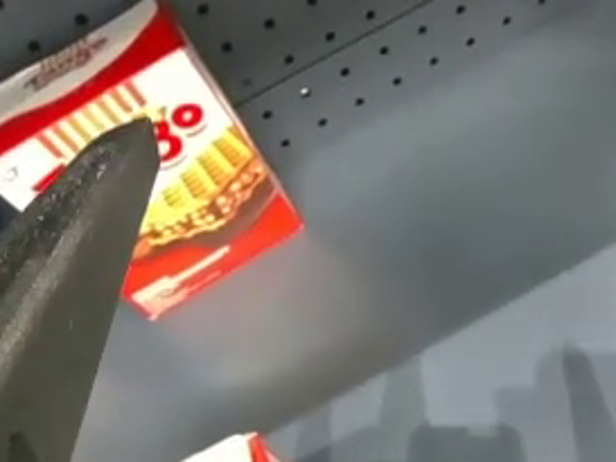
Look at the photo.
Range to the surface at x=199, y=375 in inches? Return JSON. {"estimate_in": 14.2}
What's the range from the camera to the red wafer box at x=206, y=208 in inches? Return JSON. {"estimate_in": 13.5}
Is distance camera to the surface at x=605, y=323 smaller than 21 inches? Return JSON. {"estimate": true}
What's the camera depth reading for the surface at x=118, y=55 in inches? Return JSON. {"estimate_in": 11.6}
